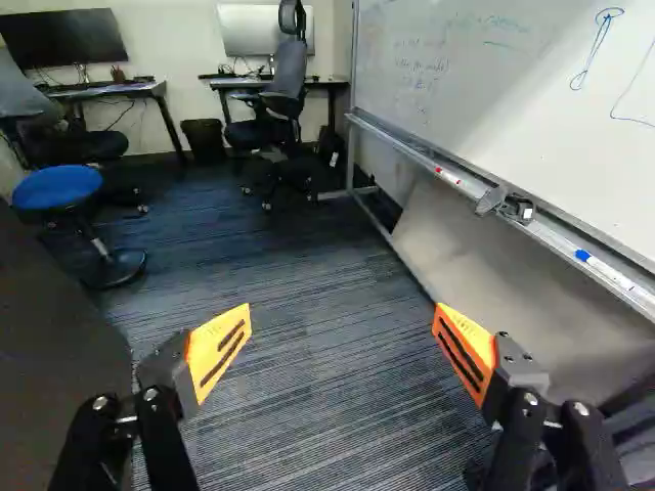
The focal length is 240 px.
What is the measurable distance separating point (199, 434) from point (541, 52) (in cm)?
149.7

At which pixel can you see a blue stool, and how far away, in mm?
(57, 187), 1018 mm

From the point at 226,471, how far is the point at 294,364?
0.389 meters

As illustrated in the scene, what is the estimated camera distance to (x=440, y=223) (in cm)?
125.6

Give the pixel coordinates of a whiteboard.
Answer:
(490,81)

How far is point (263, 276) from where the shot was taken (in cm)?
142.2

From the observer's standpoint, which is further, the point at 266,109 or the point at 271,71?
the point at 271,71

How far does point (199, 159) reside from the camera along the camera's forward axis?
2683mm

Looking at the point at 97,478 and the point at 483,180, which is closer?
the point at 97,478

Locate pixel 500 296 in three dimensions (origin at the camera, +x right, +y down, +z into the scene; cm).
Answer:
(65.0, 16.2, 95.7)

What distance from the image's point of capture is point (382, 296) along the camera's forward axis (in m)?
1.324

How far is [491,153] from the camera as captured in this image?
75.9 cm

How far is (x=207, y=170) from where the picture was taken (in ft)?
8.456

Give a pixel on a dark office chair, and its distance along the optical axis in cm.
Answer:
[291,77], 171.1 cm

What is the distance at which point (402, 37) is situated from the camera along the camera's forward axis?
103.2 cm

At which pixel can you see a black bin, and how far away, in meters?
[204, 140], 2.553 meters

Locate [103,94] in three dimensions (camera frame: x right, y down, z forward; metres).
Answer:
(-1.759, -1.217, 1.796)

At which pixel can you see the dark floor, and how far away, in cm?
(328, 399), 93.1 cm

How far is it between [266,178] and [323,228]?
1.043m

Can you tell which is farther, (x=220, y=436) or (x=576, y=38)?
(x=220, y=436)

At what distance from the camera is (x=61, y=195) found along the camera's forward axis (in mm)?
1001

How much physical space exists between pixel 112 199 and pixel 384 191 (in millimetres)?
2286
